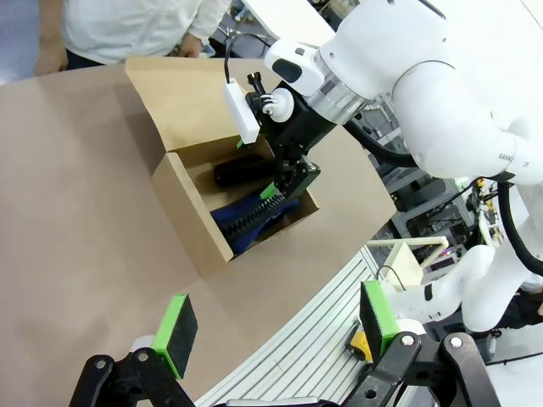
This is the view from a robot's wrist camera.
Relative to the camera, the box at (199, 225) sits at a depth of 421 mm.
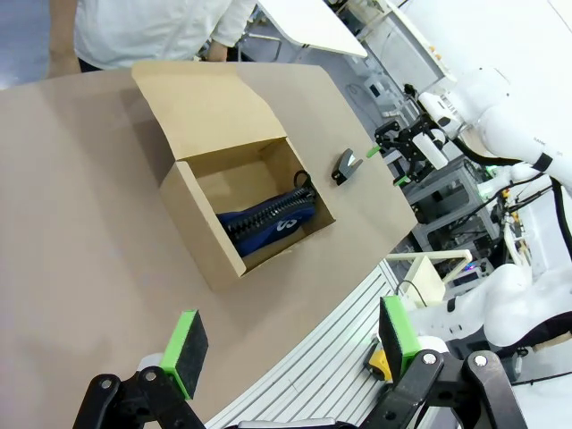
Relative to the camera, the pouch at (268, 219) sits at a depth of 452 mm.
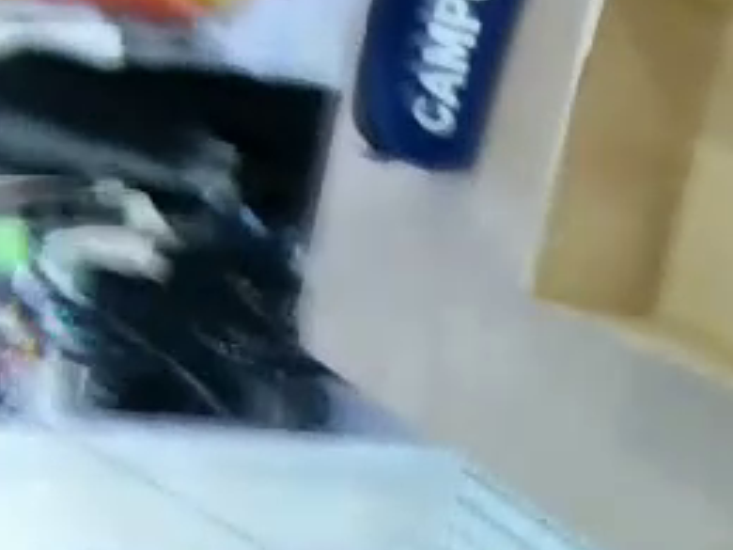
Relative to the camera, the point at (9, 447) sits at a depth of 1790 mm.
